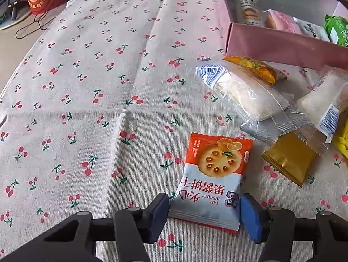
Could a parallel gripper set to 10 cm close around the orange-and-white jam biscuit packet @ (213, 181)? Yep.
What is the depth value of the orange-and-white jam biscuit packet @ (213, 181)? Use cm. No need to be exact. About 15 cm.
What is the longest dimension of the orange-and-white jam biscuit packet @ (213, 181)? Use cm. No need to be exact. About 6 cm.
